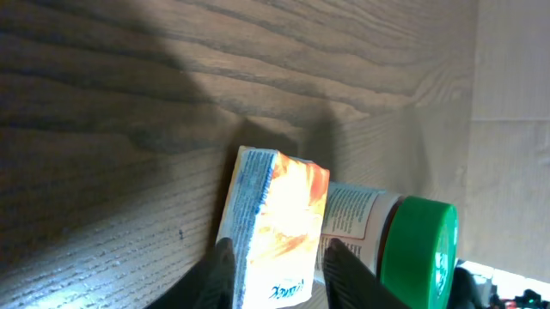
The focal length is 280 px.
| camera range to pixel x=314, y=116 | 7.5 in |
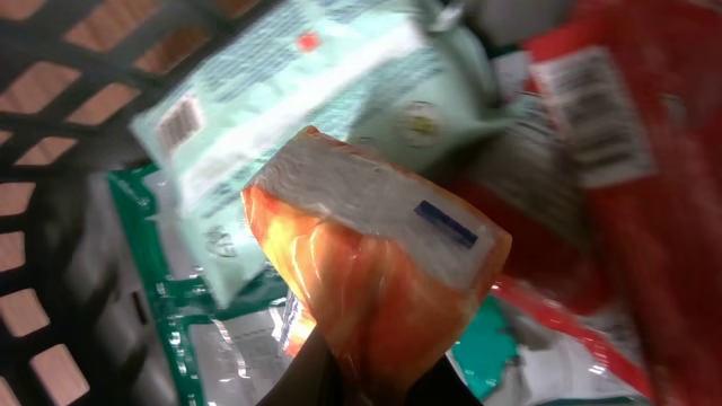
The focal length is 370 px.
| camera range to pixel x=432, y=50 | 4.1 in |
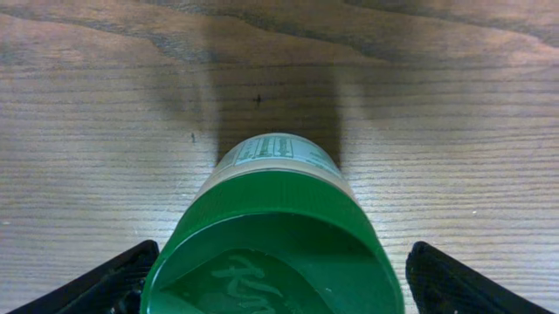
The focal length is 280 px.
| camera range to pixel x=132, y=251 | 3.4 in |
